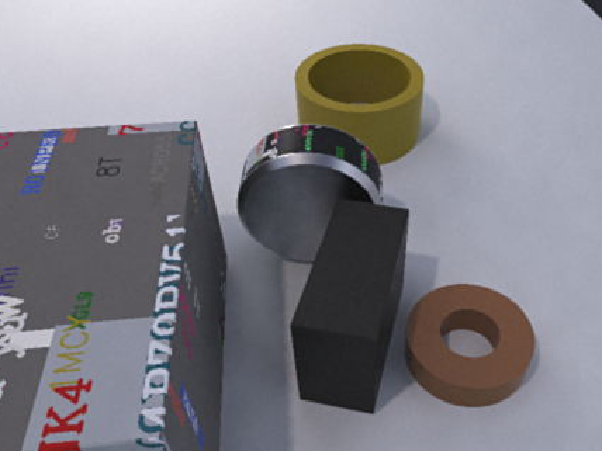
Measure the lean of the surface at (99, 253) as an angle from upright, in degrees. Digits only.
90

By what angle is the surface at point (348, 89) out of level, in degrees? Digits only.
90

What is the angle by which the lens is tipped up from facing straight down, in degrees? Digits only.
46

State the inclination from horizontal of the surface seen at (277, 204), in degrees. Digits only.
90

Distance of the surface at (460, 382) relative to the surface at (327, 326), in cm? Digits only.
8

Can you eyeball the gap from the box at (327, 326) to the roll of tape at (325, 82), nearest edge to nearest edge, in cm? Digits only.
11

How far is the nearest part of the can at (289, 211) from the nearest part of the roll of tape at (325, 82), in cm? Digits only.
6

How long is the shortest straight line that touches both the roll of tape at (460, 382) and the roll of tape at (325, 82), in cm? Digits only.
14

